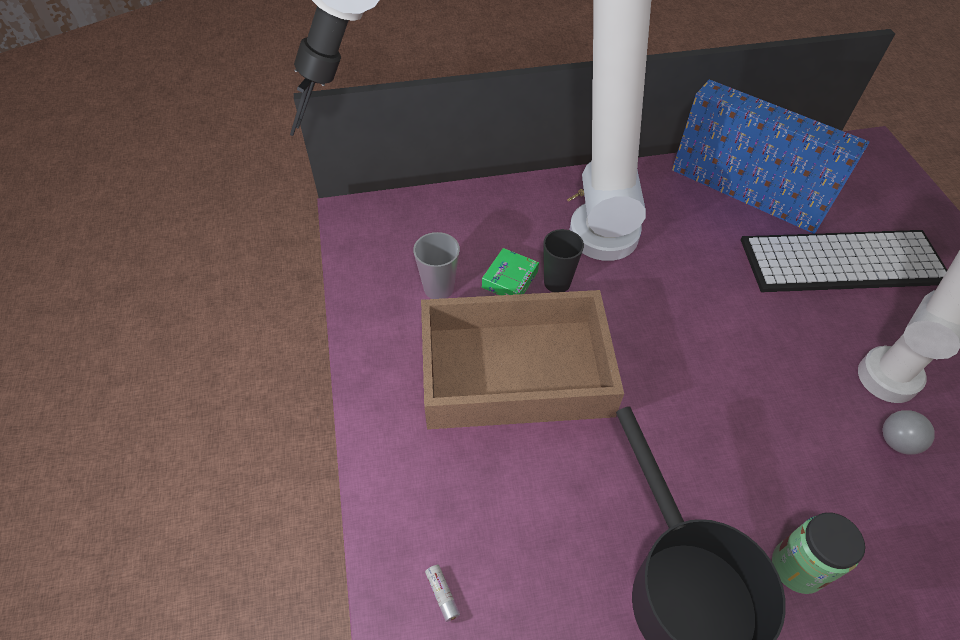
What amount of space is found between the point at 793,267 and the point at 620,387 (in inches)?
18.57

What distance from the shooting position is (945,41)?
9.704 feet

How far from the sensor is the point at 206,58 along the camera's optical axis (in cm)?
282.3

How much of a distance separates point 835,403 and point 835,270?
0.280 metres

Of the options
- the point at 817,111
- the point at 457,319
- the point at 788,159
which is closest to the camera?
the point at 457,319

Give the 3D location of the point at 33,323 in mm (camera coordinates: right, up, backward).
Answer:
(-1347, -11, -2004)

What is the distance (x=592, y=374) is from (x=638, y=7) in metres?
0.552

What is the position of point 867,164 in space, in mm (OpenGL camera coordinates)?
(829, 333, -1422)

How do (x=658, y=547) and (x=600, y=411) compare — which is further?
(x=600, y=411)

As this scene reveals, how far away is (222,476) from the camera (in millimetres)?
1725

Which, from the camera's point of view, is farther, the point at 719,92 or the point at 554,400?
the point at 719,92

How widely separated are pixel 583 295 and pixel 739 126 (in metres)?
0.468

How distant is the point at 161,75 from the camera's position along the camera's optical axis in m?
2.749

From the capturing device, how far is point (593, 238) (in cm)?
123.9

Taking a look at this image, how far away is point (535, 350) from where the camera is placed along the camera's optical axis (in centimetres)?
112.9

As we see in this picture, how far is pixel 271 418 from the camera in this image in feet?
5.987

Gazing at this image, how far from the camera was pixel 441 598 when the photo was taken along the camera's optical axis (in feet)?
2.875
